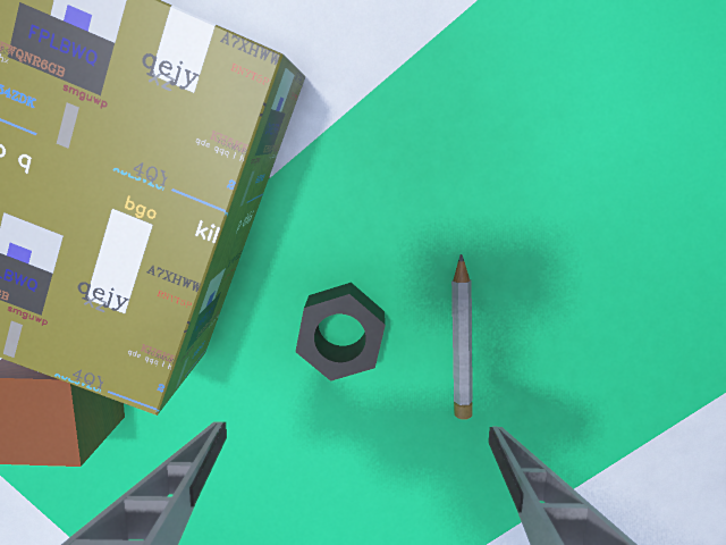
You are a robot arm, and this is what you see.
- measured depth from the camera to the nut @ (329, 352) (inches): 9.8
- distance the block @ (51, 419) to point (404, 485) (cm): 17.7
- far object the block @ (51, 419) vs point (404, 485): point (404, 485)
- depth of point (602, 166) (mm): 237
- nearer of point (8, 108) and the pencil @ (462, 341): point (8, 108)
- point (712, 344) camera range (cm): 25.8
